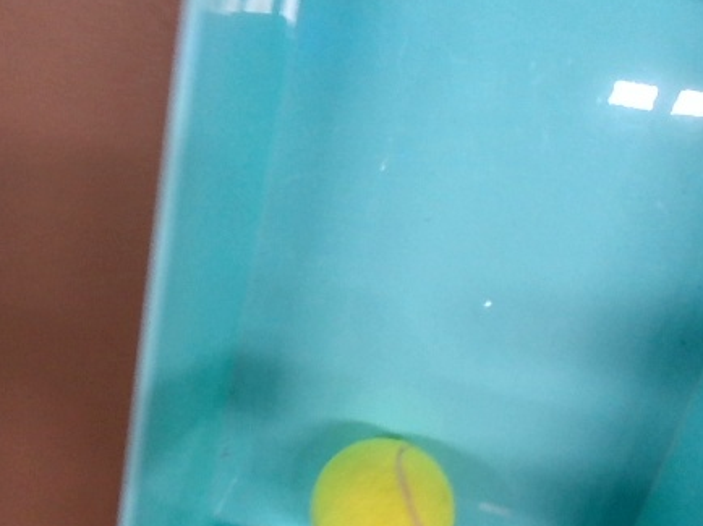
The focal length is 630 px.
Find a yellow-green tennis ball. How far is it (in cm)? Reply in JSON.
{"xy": [384, 497], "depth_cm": 27.0}
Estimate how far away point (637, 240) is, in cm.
27.6
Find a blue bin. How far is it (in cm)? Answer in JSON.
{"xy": [520, 214], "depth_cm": 27.6}
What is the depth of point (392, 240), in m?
0.28
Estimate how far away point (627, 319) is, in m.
0.29
